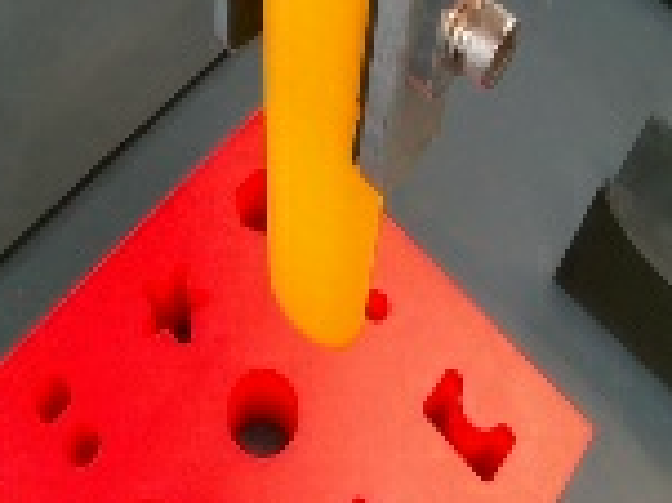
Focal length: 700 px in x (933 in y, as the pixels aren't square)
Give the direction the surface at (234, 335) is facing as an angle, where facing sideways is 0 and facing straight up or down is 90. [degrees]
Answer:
89°
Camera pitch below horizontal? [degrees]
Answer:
58°
